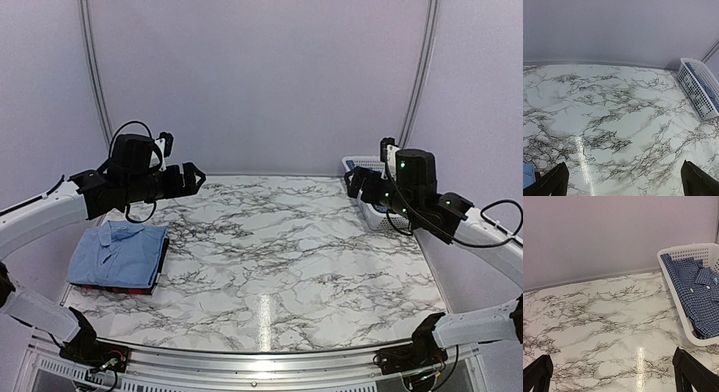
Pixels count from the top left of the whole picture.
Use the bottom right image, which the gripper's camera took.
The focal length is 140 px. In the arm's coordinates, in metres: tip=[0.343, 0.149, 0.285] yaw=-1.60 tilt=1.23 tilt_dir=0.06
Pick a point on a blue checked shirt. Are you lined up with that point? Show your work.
Blue checked shirt: at (704, 298)
Spot straight below the gripper: (639, 388)
Error right in the image: about 0.215 m
Error up in the image: about 0.183 m
Image right, in the arm's axes = (cos(yaw), sin(yaw)) = (cos(-1.60), sin(-1.60)) = (-0.029, -1.000)
Image up, in the arm's axes = (-sin(yaw), cos(yaw)) = (1.000, -0.029)
Move = error right * image right + error up * image up = 0.215 * (-0.029, -1.000) + 0.183 * (1.000, -0.029) = (0.177, -0.220) m
Goal = tip + move = (0.343, 0.149) + (0.177, -0.220) = (0.520, -0.071) m
Distance to move = sqrt(0.177^2 + (-0.220)^2) = 0.282 m
Lined up (within 0.02 m)? 0.282 >= 0.02, so no
